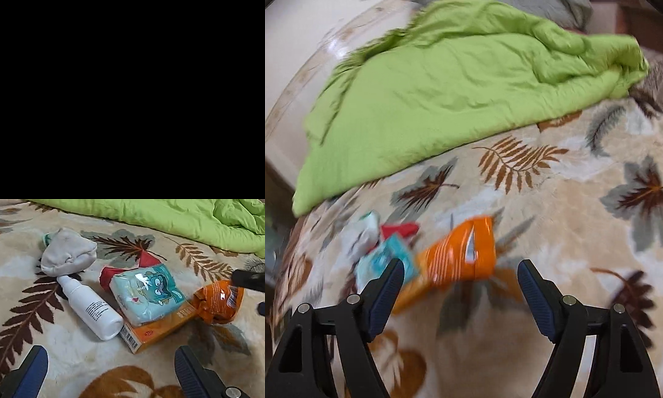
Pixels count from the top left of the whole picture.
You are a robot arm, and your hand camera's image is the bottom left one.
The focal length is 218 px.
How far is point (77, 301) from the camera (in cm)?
21.5
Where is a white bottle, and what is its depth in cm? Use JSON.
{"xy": [89, 313], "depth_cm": 20.2}
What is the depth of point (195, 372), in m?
0.081
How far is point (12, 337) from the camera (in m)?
0.179
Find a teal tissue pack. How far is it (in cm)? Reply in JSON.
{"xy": [146, 292], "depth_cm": 21.1}
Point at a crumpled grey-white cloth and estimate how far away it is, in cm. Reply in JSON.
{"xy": [68, 252], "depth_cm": 23.0}
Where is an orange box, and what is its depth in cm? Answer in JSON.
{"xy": [156, 329], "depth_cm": 21.2}
